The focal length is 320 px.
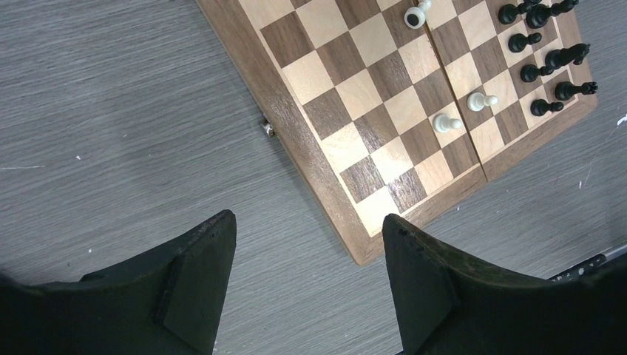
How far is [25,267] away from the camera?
240 millimetres

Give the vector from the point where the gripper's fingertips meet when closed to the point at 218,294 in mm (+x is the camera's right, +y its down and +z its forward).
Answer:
(-34, 26, -28)

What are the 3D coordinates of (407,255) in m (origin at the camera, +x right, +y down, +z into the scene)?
(0.032, 0.026, 0.109)

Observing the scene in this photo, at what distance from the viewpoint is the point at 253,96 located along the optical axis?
0.26 metres

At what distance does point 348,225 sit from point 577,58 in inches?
9.43

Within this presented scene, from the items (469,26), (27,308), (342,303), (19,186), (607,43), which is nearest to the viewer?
(27,308)

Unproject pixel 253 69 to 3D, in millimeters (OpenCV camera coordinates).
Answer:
(-43, -80, 231)

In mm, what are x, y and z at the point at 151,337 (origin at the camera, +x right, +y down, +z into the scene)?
(-37, 36, 73)

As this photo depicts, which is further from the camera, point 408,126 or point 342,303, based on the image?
point 342,303

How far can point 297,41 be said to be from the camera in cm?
23.4

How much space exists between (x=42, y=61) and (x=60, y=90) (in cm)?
2.1

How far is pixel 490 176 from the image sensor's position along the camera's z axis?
0.966 ft

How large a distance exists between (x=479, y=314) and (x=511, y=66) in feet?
0.95

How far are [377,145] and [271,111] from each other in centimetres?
9.0

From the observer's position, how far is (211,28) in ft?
0.80

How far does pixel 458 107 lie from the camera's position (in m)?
0.27

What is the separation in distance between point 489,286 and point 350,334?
290 millimetres

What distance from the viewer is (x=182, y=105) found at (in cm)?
24.7

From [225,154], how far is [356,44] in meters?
0.13

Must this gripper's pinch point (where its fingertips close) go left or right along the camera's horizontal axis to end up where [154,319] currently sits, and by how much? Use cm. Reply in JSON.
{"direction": "left", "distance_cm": 3.5}

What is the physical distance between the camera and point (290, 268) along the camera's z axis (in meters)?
0.29

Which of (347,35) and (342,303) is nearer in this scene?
(347,35)

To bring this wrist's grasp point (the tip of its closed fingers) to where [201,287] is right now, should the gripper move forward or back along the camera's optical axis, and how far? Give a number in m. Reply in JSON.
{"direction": "back", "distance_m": 0.046}

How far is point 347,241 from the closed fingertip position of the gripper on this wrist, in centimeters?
13.2

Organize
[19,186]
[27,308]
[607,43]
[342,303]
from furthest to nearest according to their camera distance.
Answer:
[607,43] → [342,303] → [19,186] → [27,308]

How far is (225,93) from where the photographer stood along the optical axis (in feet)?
0.83

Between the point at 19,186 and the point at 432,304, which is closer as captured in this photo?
the point at 432,304
